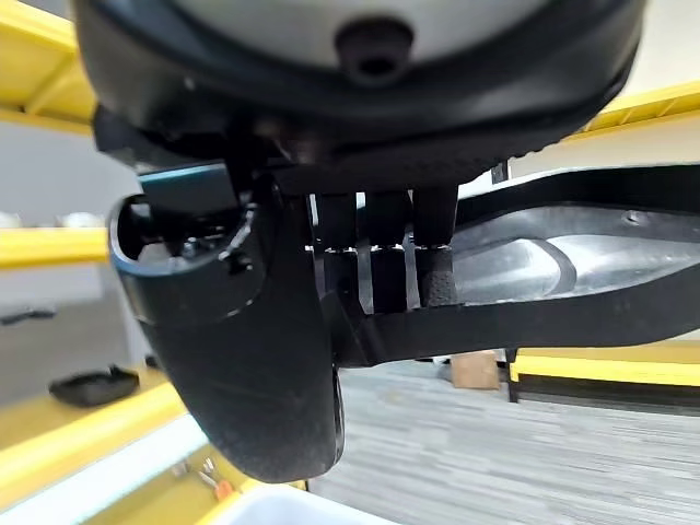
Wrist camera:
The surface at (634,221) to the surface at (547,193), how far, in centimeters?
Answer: 4.1 cm.
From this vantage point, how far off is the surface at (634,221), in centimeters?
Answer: 15.4 cm.
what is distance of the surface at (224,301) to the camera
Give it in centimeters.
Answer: 6.0 cm.
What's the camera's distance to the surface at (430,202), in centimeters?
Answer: 10.0 cm.
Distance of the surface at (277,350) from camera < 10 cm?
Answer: Yes.
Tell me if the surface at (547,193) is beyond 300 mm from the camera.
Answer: No.
